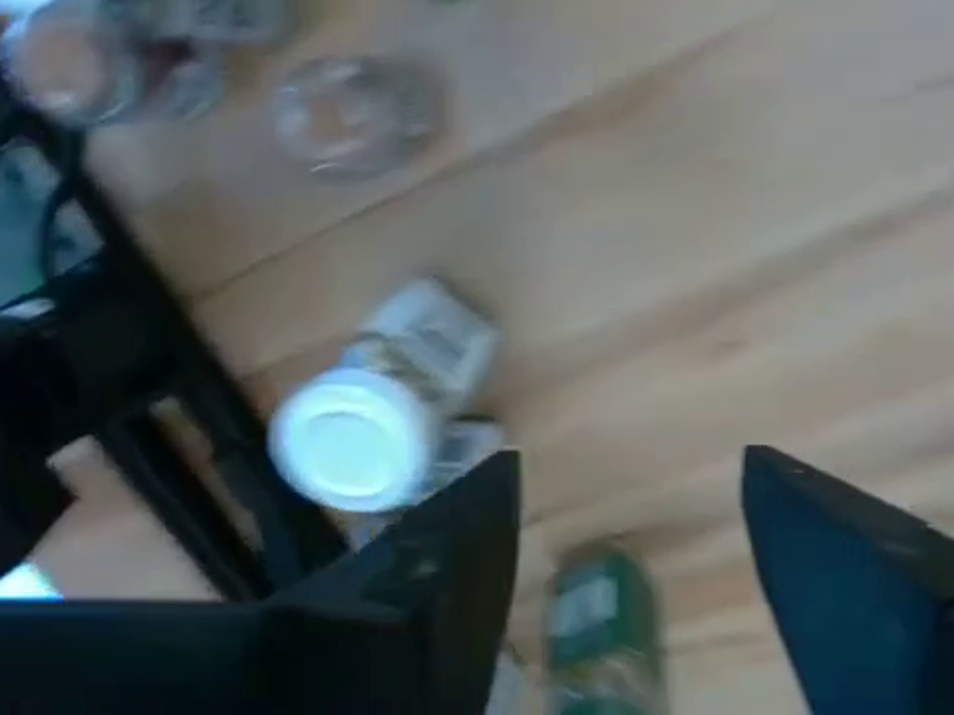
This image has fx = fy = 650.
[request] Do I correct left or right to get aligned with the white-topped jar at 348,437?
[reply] Left
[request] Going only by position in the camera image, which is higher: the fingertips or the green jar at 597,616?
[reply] The fingertips
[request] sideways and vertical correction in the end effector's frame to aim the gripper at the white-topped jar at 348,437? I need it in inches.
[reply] 3.0 in to the left, 1.3 in down
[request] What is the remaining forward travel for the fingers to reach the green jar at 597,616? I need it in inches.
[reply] Around 5.2 in
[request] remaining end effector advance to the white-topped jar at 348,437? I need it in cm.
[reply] Around 8.0 cm
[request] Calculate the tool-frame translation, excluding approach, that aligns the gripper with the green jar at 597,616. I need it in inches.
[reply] 0.1 in to the right, 5.8 in down
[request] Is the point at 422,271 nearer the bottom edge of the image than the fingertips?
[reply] No
